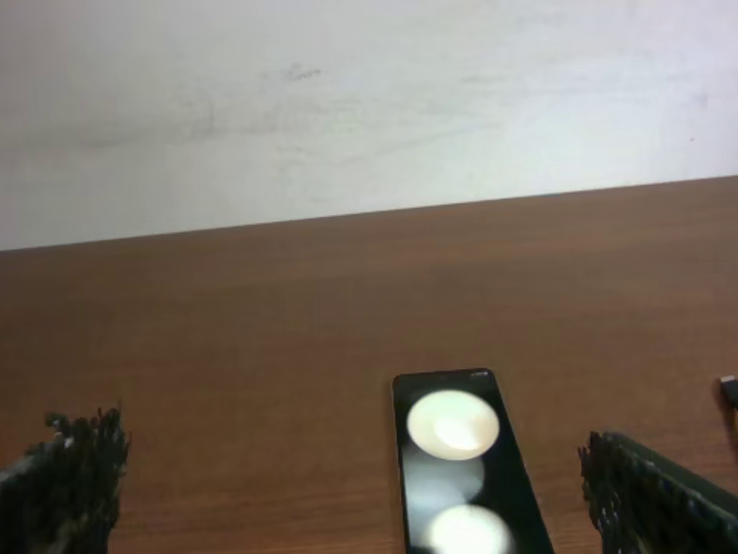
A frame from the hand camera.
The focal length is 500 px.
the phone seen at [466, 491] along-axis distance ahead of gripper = 4.8 in
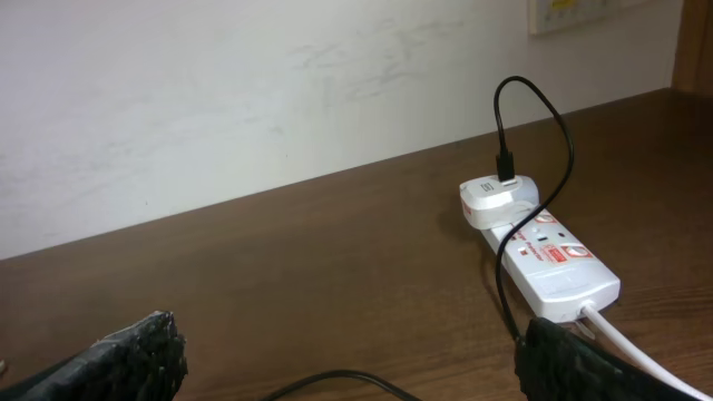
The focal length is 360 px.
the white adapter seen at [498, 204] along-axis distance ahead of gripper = 9.5 in
